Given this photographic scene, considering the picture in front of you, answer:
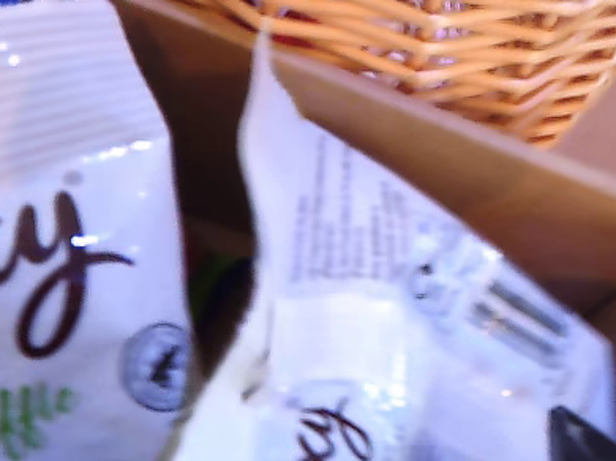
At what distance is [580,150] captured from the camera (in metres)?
0.244

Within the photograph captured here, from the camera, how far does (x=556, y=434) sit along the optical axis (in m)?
0.115

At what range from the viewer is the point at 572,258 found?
0.176 meters

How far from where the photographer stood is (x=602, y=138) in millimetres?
250

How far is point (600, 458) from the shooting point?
100 millimetres

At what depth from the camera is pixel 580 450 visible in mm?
104

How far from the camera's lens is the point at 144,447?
120 millimetres

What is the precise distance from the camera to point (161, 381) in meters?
0.124
